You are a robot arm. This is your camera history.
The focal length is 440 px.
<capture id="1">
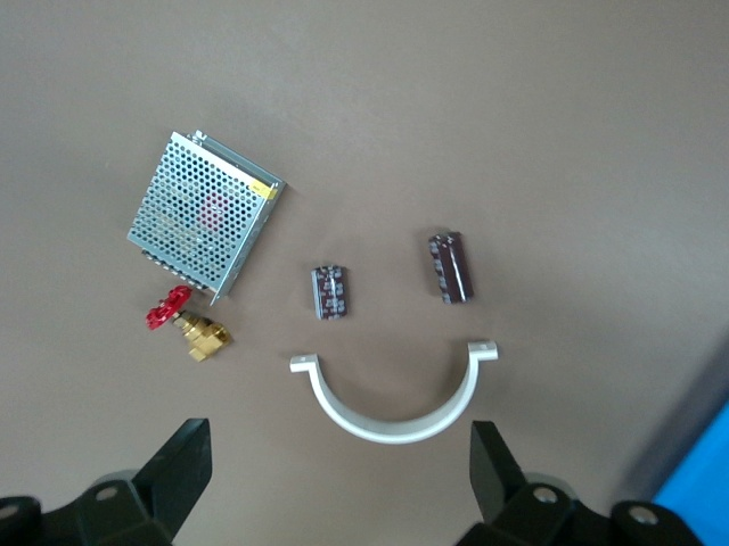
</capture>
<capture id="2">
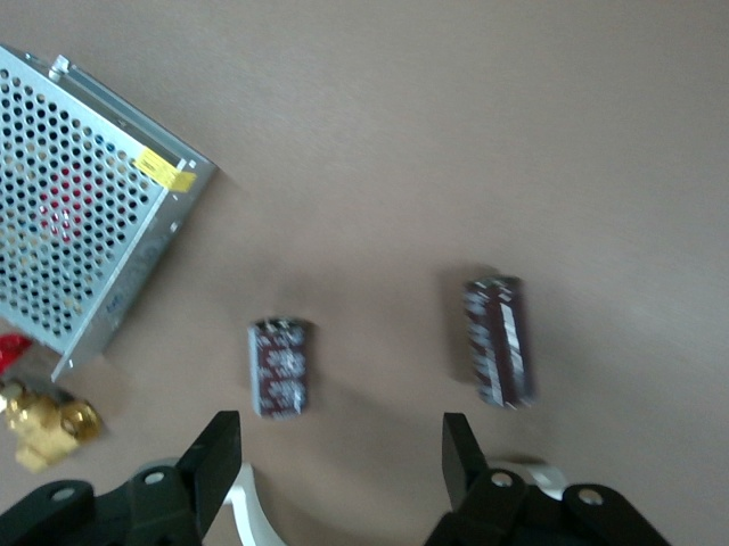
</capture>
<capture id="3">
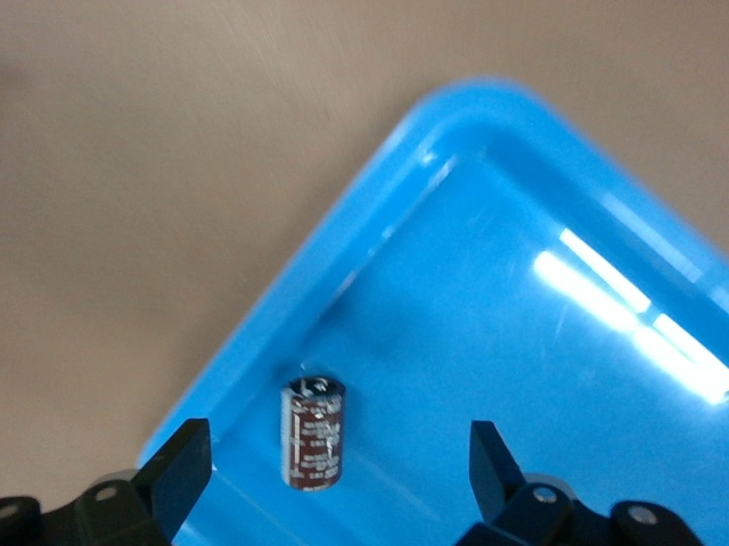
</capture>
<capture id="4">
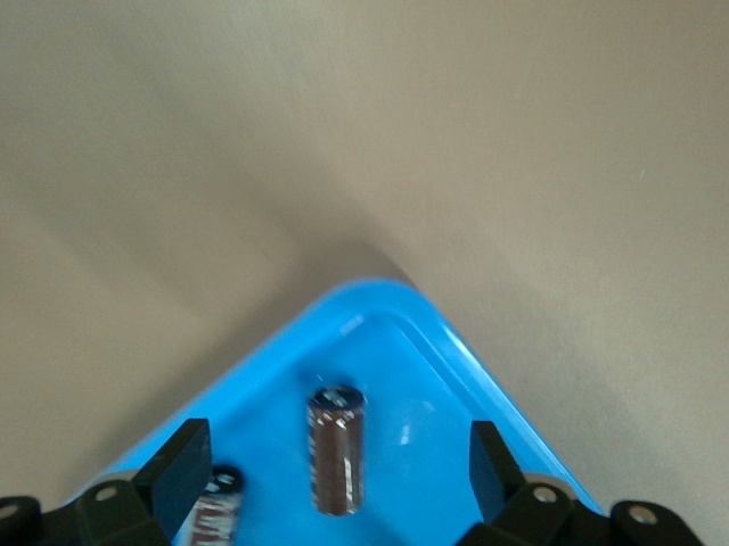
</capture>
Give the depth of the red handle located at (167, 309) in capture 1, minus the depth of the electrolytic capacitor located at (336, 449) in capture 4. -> 0.197 m
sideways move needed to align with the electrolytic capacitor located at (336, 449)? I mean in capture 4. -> Left: 0.005 m
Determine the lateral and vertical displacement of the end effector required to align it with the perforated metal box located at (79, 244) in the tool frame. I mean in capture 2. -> Left: 0.129 m, up: 0.074 m
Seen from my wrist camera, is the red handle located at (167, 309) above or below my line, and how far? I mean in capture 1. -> Up: 0.011 m
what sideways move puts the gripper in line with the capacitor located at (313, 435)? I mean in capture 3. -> Left: 0.014 m
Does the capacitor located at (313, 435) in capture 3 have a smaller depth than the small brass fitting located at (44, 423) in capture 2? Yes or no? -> Yes
